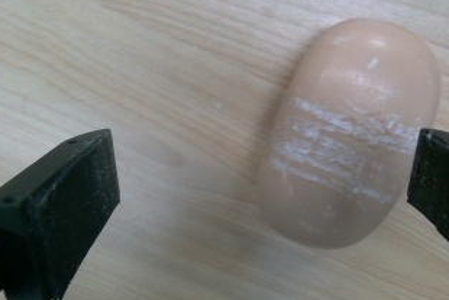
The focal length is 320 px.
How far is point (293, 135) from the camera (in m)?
0.115
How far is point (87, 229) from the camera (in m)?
0.074
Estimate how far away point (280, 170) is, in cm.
11.8
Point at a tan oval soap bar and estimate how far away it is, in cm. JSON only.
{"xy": [359, 103], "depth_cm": 10.9}
